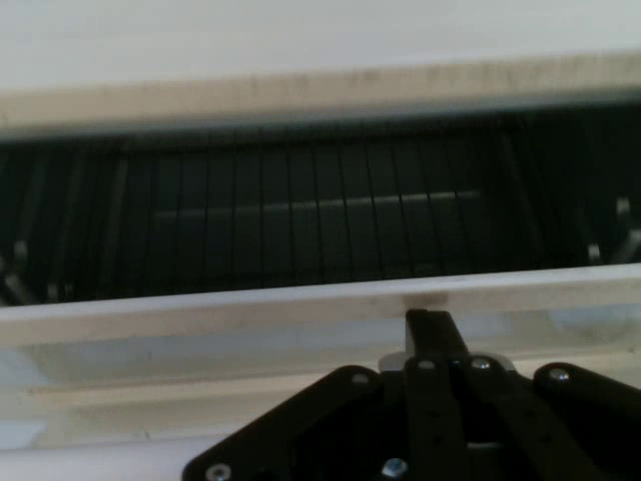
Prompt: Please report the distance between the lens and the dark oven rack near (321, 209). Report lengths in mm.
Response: 500

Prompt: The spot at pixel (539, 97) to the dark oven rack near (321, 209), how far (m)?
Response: 0.29

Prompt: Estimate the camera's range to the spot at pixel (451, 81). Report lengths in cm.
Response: 21

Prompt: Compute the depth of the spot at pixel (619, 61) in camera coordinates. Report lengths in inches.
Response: 8

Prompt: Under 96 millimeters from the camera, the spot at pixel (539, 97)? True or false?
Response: false

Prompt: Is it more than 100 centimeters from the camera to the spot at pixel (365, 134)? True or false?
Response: false

